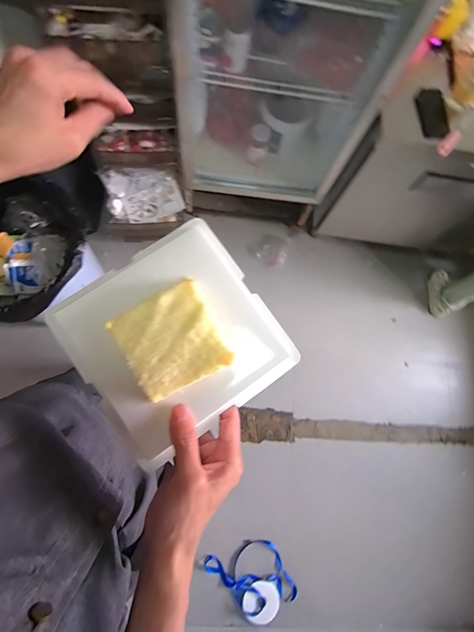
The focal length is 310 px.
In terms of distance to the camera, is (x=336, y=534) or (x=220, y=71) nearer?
(x=220, y=71)

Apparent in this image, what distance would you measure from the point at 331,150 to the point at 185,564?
142.0 cm

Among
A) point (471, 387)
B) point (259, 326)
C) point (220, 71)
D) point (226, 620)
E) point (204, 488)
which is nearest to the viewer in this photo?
point (204, 488)

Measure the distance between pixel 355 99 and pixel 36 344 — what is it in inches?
70.45

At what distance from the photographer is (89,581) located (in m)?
0.262

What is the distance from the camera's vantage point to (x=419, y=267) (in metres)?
1.666

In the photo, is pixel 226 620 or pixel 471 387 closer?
pixel 226 620

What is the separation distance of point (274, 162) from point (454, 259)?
1.050 metres

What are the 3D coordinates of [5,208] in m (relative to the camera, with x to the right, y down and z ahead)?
(-0.781, -0.363, 1.057)

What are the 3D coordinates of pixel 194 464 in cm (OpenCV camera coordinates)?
(-3.7, 12.7, 26.8)

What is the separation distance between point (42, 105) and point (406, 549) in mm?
1883

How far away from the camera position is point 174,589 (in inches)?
10.45

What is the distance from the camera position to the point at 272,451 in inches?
61.45

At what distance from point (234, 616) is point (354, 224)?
5.700ft

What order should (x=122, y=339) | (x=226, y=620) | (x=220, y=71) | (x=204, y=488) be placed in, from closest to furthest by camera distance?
1. (x=204, y=488)
2. (x=122, y=339)
3. (x=220, y=71)
4. (x=226, y=620)

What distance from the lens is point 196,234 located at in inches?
12.94

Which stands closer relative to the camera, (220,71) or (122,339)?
(122,339)

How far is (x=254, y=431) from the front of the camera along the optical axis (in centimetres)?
143.9

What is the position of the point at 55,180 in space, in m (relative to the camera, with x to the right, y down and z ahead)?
(-0.614, -0.457, 1.058)

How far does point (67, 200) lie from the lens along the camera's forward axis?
1.110m

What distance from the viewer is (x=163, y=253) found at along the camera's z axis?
325 millimetres

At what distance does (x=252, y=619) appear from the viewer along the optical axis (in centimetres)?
126.3

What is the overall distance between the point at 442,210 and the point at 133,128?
1284 millimetres
